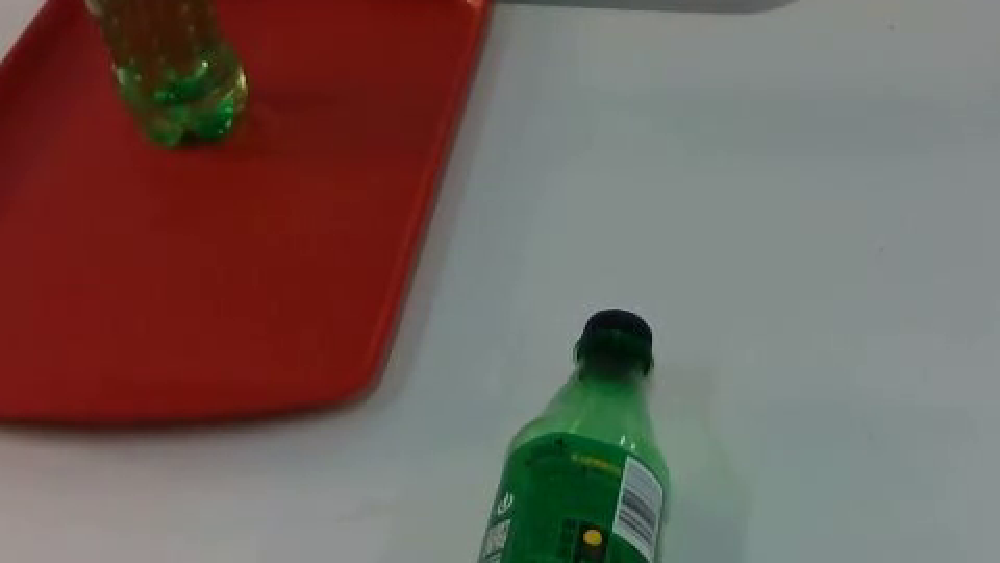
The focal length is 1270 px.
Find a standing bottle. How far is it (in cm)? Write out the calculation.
Position in the image: (157, 40)
Endpoints: (106, 47), (213, 12)
Size in pixels = √((213 − 106)² + (47 − 12)²) = 113 px
Real size ≈ 5.3 cm
Depth = focal length × real size ÷ size in pixels = 1270 × 5.3 ÷ 113 = 59.6 cm
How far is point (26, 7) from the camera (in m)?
0.758
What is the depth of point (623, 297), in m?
0.574
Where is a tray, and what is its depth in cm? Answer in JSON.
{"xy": [198, 247], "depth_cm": 60.5}
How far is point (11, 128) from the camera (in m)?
0.669
